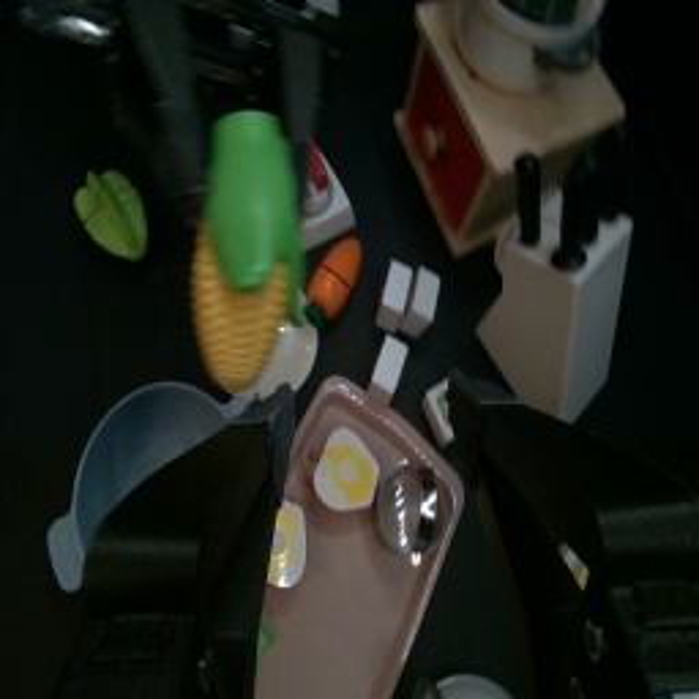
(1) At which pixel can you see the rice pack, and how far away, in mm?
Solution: I can't tell, because I don't see any rice pack.
